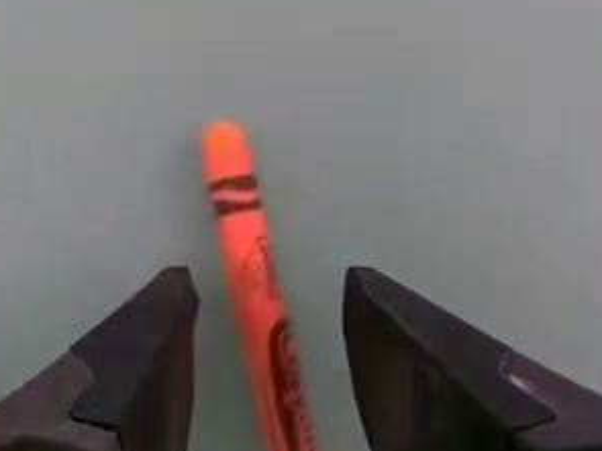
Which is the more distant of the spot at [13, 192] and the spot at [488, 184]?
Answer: The spot at [488, 184], I'd say.
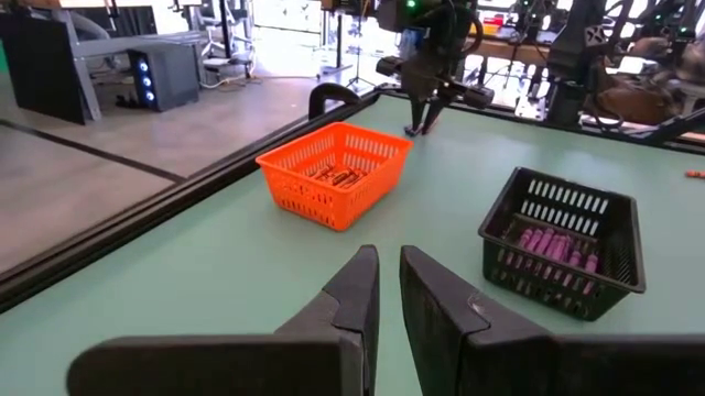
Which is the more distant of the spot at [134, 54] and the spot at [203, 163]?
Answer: The spot at [134, 54], I'd say.
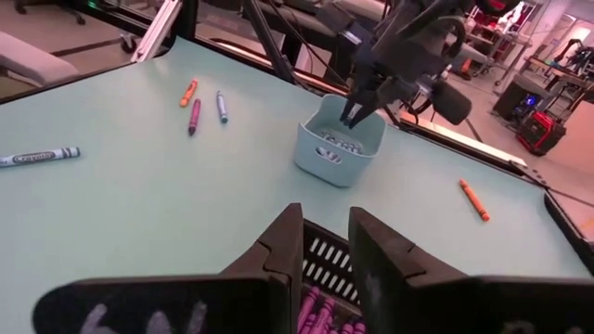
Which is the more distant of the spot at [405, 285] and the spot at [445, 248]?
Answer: The spot at [445, 248], I'd say.
